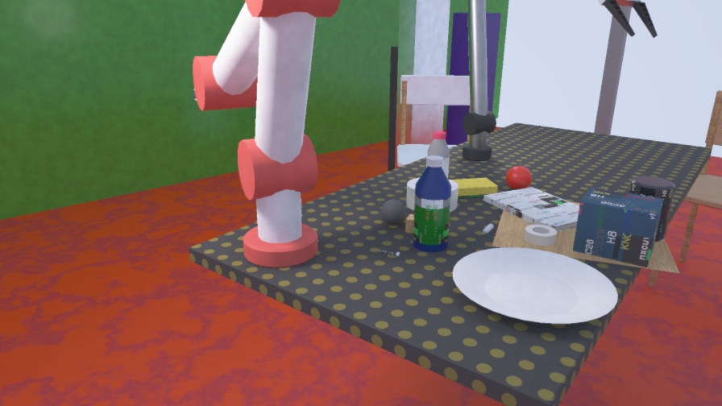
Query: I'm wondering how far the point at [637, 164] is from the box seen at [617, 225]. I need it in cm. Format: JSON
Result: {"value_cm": 72.0}
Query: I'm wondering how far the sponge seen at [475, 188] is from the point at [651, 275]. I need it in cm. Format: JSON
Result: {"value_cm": 162.4}
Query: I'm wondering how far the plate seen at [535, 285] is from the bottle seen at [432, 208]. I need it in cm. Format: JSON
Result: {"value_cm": 21.3}
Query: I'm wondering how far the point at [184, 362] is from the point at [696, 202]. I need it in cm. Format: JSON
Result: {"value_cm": 212.0}
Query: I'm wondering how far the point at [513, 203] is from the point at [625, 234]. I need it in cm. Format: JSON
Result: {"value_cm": 28.9}
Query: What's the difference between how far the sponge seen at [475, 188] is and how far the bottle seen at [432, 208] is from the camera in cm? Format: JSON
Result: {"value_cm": 29.9}
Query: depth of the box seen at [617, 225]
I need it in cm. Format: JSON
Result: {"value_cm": 90.2}
